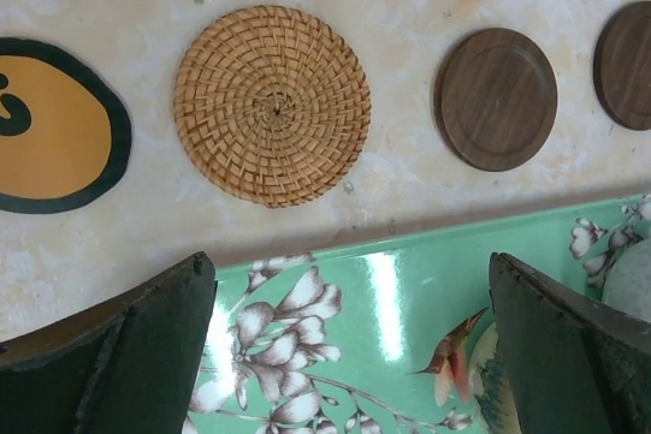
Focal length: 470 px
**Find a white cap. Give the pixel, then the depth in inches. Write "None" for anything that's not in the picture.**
None

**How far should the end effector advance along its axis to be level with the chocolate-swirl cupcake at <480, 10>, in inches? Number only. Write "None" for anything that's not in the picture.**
None

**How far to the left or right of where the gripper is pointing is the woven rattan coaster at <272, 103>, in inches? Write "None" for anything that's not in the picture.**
left by 1.7

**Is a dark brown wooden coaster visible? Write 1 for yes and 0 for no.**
1

